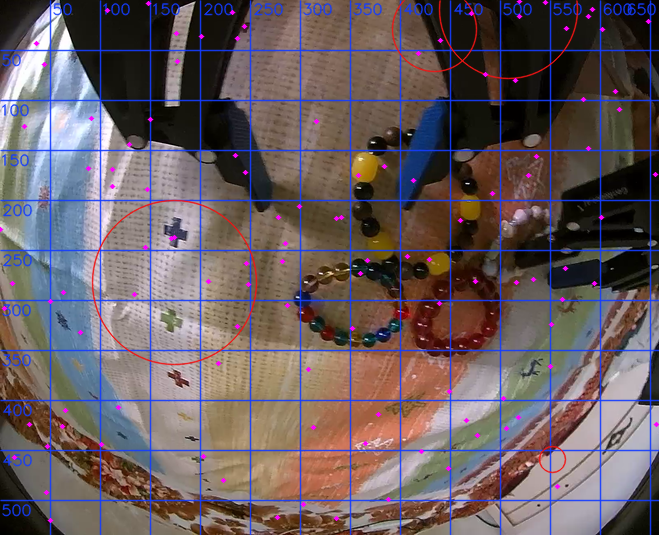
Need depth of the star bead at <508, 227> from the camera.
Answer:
around 12.6cm
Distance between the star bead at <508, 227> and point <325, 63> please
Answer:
around 13.7cm
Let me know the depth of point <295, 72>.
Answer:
around 9.2cm
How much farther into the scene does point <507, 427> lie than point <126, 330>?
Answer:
around 12.2cm
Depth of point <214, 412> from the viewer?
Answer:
around 17.1cm
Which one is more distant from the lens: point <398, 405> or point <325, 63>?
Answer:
point <398, 405>
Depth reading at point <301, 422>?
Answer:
around 18.4cm
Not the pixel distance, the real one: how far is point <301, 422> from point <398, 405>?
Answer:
around 8.4cm
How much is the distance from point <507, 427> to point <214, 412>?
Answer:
around 39.6cm
